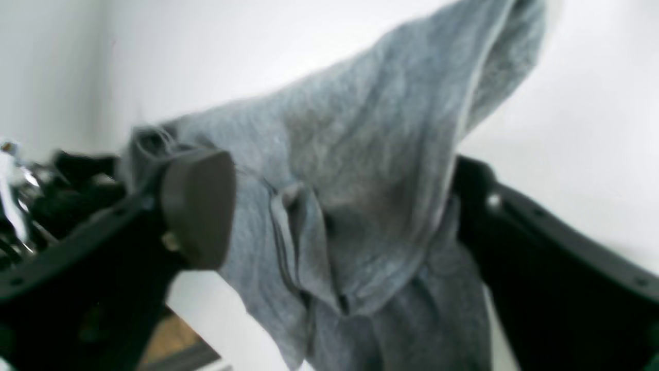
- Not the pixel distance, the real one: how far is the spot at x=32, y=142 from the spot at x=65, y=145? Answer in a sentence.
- It's about 0.073 metres.
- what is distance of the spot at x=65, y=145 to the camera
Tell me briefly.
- About 0.838 metres.
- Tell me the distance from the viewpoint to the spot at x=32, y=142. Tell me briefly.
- 0.794 metres, roughly.
